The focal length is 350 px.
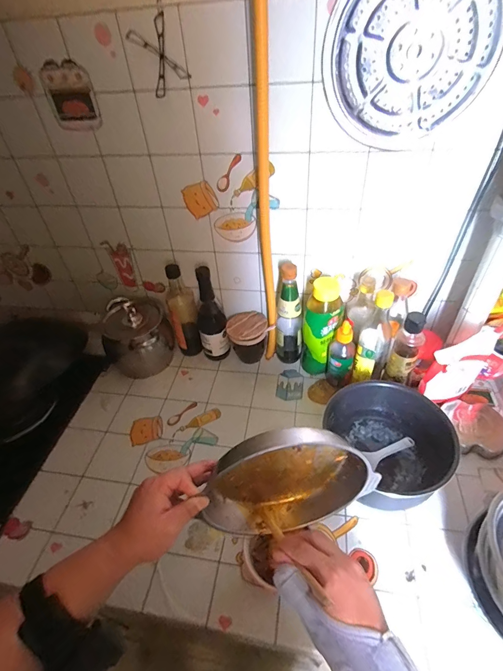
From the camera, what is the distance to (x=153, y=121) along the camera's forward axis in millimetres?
626

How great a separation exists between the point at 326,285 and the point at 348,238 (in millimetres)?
108

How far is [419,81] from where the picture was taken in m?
0.51

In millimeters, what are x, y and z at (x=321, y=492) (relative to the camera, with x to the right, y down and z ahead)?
(104, 233, 515)

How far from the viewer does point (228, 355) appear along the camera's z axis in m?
0.88

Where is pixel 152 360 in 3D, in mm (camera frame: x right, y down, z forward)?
(-240, 61, 836)

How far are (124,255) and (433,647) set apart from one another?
884 mm

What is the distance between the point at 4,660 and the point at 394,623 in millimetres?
476

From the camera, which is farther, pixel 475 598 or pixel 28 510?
pixel 28 510

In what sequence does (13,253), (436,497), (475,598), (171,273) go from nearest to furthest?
(475,598), (436,497), (171,273), (13,253)

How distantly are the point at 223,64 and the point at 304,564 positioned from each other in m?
0.68

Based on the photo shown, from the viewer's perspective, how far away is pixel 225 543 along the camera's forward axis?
0.57 meters

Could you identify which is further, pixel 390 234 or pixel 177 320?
pixel 177 320

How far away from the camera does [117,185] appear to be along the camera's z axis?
2.314 ft

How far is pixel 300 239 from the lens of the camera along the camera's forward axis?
0.71 meters

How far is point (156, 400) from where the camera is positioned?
79.1 centimetres

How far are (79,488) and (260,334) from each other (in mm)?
472

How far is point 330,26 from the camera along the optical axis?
19.02 inches

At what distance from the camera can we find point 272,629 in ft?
1.59

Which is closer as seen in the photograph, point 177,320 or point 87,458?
point 87,458

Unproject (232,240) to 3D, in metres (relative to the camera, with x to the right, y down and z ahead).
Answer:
(-0.040, -0.203, 0.738)

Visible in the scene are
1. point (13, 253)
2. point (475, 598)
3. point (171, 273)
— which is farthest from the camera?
point (13, 253)

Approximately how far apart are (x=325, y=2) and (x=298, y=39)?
5.1cm
